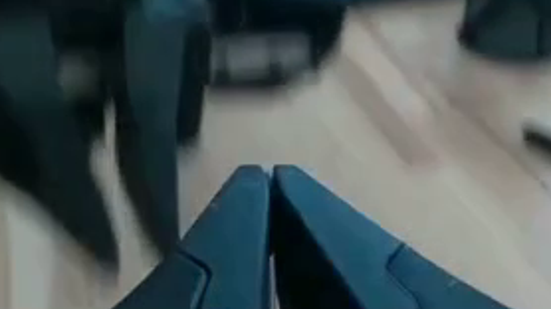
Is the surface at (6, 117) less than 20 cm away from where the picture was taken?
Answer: yep
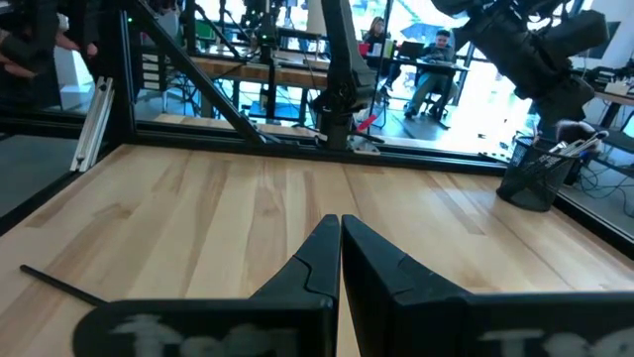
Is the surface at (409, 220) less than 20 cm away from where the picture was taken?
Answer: nope
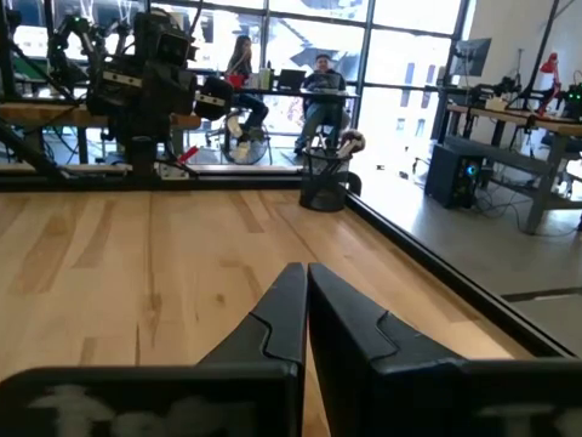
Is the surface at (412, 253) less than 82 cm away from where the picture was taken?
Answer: yep
